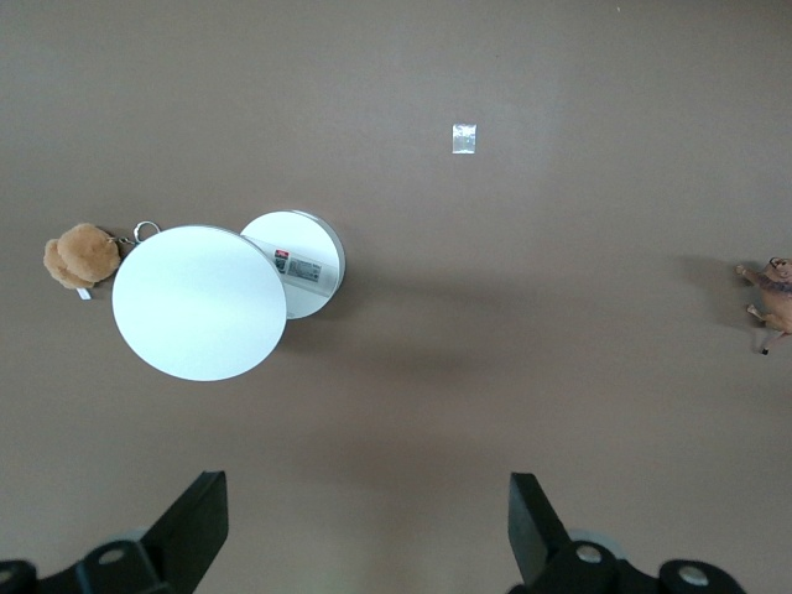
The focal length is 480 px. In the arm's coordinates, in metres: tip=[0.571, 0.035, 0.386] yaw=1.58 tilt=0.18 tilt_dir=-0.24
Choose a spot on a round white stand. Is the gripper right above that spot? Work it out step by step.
Round white stand: at (199, 297)
Spot straight below the gripper: (406, 267)
Offset right in the picture: about -0.139 m
Offset up in the picture: about 0.020 m, ignoring height (the point only appears below the landing spot because of the viewpoint)
Picture right, in the arm's axes = (cos(yaw), sin(yaw)) = (cos(1.58), sin(1.58)) = (-0.009, 1.000)
Picture up, in the arm's axes = (-sin(yaw), cos(yaw)) = (-1.000, -0.009)
Move = offset right * picture right + offset up * picture up = -0.139 * (-0.009, 1.000) + 0.020 * (-1.000, -0.009) = (-0.019, -0.139) m
New position = tip + move = (0.571, 0.035) + (-0.019, -0.139) = (0.552, -0.104) m
Distance to move = sqrt((-0.019)^2 + (-0.139)^2) = 0.140 m
Lined up (within 0.02 m)? 0.140 >= 0.02, so no
